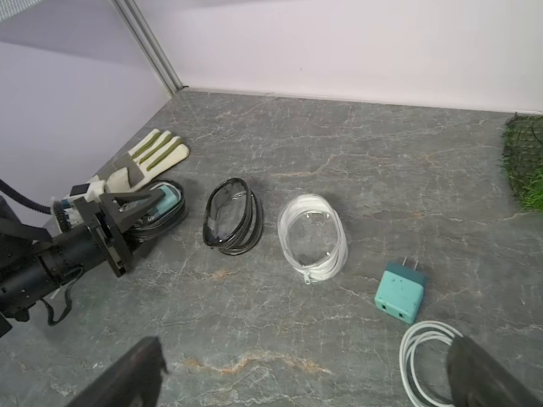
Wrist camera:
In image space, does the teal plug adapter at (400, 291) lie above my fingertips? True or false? true
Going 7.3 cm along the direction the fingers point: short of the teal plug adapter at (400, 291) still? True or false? true
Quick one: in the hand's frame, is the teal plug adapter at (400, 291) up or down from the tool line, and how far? down by 14.9 cm
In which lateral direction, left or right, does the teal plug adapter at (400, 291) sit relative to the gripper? right
